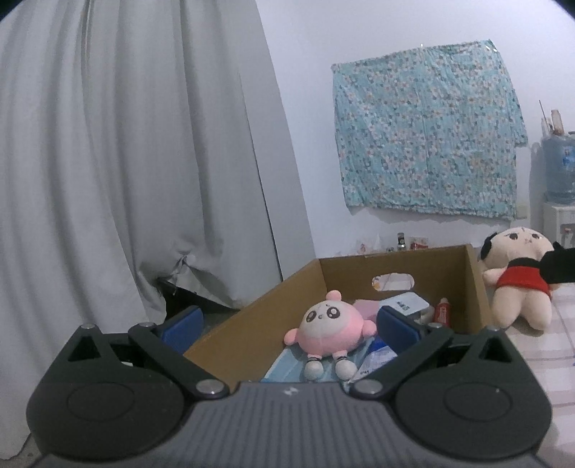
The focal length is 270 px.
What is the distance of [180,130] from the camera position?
4.365ft

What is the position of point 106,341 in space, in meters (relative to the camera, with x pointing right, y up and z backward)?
(-0.062, -0.032, -0.073)

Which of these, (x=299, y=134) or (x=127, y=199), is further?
(x=299, y=134)

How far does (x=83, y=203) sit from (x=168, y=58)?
96.7 cm

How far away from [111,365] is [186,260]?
156.7cm

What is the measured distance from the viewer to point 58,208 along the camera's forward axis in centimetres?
78.5

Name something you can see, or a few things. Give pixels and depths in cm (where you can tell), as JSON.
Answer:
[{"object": "floral blue cloth", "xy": [428, 133], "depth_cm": 148.9}, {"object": "small pink round plush", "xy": [329, 329]}, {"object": "red skirt", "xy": [518, 277]}, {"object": "open cardboard box", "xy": [476, 284]}, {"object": "grey curtain", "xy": [126, 162], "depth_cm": 112.0}, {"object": "water dispenser", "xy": [559, 180]}]

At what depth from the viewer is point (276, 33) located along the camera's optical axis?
1382mm

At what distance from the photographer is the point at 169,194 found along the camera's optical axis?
4.406ft

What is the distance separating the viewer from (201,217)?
1.521 meters

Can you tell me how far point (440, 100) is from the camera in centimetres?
137.0

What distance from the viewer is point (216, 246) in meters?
1.513

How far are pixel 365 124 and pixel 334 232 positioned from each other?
0.798 metres

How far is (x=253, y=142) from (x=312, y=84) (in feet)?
2.070

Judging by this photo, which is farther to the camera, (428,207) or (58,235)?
(428,207)

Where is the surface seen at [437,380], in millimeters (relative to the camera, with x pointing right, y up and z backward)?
(39, -35, -57)

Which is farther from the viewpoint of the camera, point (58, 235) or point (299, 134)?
point (299, 134)

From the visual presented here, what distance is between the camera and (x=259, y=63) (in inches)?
54.46
